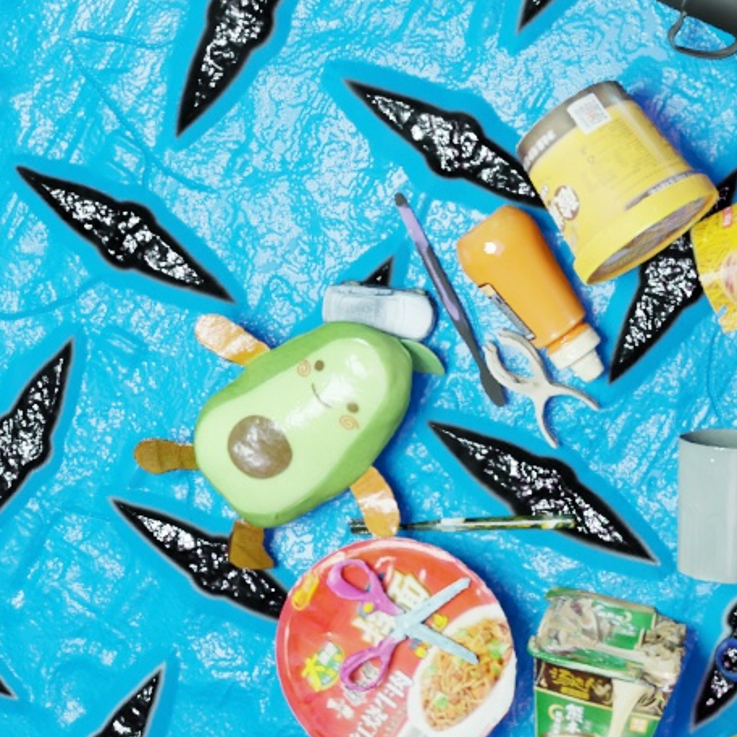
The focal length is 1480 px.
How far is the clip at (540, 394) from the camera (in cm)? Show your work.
Endpoints: (484, 344), (598, 408)
Actual span ≈ 10.3 cm
Apparent span = √((598 - 484)² + (408 - 344)²) = 131 px
Depth = focal length · actual span / apparent span = 1480 · 10.3 / 131 = 116.4 cm
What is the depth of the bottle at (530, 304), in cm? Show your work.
Endpoints: (481, 221), (595, 379)
Actual span ≈ 15.0 cm
Apparent span = √((595 - 481)² + (379 - 221)²) = 195 px
Depth = focal length · actual span / apparent span = 1480 · 15.0 / 195 = 113.8 cm
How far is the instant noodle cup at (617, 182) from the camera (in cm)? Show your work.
Endpoints: (556, 107), (661, 250)
Actual span ≈ 13.1 cm
Apparent span = √((661 - 556)² + (250 - 107)²) = 177 px
Depth = focal length · actual span / apparent span = 1480 · 13.1 / 177 = 109.5 cm
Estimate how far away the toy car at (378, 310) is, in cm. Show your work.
Endpoints: (322, 303), (436, 317)
Actual span ≈ 9.0 cm
Apparent span = √((436 - 322)² + (317 - 303)²) = 115 px
Depth = focal length · actual span / apparent span = 1480 · 9.0 / 115 = 115.8 cm
